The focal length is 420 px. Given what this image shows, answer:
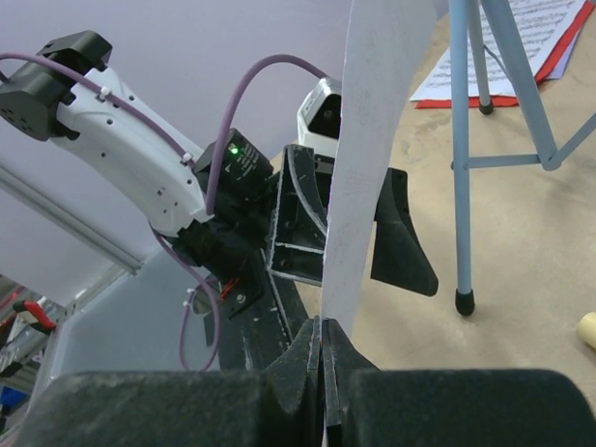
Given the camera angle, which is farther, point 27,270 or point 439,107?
point 27,270

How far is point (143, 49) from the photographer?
774mm

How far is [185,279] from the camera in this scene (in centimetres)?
81.9

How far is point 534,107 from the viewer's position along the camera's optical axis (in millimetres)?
377

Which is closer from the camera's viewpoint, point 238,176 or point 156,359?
point 238,176

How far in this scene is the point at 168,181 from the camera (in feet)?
1.46

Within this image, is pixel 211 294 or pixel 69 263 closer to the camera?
pixel 211 294

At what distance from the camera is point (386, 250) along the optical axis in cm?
34.6

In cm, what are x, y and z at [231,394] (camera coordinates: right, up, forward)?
(-0.5, -1.3, 3.3)

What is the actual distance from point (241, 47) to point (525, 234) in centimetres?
62.3

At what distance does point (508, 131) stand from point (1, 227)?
3.519 ft

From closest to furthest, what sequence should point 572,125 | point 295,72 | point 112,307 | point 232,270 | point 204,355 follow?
1. point 572,125
2. point 204,355
3. point 232,270
4. point 295,72
5. point 112,307

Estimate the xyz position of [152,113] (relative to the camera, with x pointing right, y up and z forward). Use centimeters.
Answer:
(-14.8, 11.3, 44.0)

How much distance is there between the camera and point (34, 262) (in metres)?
1.08

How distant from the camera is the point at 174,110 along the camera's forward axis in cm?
83.9

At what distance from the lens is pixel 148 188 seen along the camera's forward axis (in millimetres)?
490

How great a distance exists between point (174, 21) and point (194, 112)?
0.17 metres

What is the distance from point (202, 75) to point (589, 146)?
663 mm

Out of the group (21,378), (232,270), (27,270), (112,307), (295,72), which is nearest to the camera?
(232,270)

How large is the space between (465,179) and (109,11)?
67.9cm

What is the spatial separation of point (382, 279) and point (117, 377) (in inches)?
12.95

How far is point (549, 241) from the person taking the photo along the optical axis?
410 millimetres

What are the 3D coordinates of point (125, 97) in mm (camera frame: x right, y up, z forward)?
(-169, 124, 425)
